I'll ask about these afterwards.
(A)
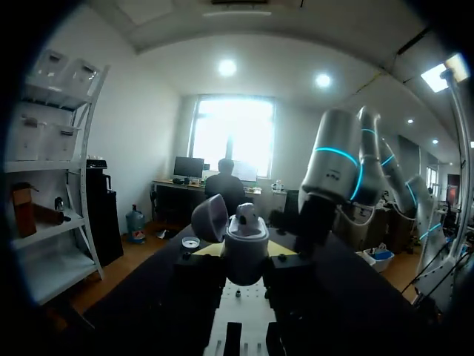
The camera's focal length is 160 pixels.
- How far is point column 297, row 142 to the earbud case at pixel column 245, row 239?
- about 2.90 metres
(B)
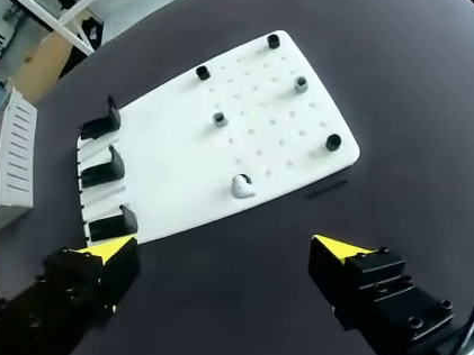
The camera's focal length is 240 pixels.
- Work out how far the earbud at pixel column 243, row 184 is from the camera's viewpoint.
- about 0.20 metres
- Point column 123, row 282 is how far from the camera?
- about 0.09 metres
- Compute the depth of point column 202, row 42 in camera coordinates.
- about 0.25 metres
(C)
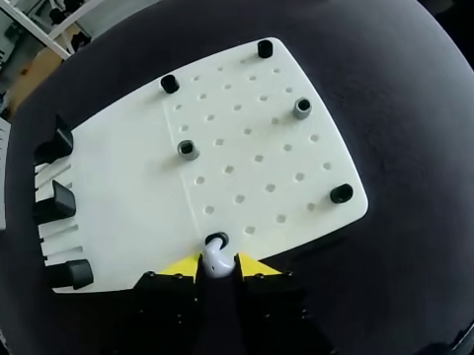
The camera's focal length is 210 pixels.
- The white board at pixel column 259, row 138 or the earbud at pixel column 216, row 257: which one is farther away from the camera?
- the white board
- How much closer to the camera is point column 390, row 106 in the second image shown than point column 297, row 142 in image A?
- 2.52 metres
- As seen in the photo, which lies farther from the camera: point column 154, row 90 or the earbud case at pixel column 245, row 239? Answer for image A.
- point column 154, row 90
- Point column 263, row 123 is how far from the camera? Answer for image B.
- about 0.21 metres
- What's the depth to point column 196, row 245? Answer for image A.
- about 0.46 metres
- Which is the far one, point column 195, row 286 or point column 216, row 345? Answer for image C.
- point column 216, row 345
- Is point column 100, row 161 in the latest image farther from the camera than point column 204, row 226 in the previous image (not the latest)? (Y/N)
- N
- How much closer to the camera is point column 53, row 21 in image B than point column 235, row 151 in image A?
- 2.06 metres
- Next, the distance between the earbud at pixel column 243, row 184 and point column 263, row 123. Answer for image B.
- about 0.06 metres
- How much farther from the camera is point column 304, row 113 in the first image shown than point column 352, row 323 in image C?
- 2.54 metres
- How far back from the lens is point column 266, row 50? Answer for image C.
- about 0.14 metres
